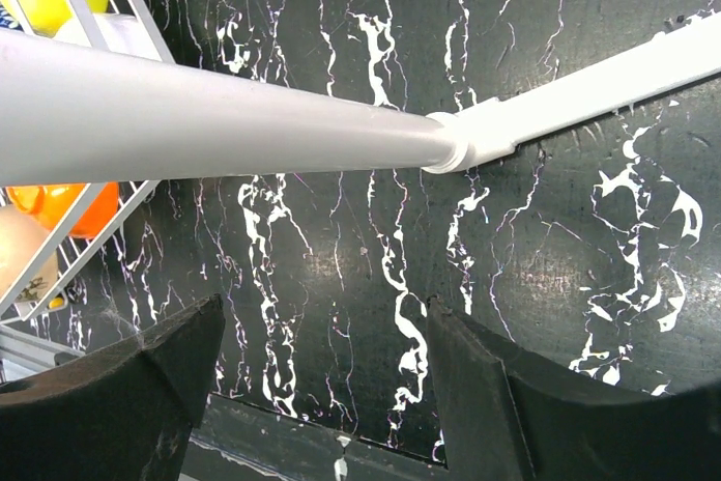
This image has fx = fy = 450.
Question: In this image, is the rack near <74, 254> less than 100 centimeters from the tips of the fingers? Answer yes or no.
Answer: Yes.

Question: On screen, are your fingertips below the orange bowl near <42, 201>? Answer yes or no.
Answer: Yes.

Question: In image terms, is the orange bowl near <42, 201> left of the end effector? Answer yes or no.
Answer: Yes.

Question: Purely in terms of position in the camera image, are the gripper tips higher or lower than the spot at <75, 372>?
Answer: Higher.

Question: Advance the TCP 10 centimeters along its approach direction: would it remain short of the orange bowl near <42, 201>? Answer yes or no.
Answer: Yes.

